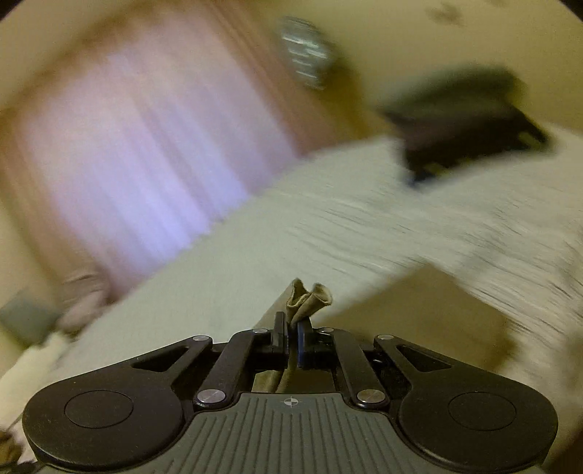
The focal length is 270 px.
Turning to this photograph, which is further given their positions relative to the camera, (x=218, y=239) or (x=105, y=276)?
(x=105, y=276)

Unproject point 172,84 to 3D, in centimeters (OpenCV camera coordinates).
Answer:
(-88.2, -127.8, 160.7)

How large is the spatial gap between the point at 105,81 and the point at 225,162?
1.269 meters

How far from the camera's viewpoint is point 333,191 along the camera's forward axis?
2.513 feet

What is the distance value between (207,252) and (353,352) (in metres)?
1.049

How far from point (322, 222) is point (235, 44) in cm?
194.1

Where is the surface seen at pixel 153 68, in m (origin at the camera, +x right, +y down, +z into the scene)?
(-1.042, -1.432, 1.518)

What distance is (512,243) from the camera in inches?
8.57

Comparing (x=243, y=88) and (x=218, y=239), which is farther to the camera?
(x=243, y=88)

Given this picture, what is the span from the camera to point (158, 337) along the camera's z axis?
63.6 cm

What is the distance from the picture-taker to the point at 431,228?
0.338 m

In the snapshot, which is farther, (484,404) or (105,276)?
(105,276)

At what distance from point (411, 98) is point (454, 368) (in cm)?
47.3

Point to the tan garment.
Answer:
(310,297)

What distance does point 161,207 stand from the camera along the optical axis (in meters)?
1.816

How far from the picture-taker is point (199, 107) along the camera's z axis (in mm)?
1712

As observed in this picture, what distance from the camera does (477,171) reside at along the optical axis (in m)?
0.362

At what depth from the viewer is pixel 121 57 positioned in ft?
4.578
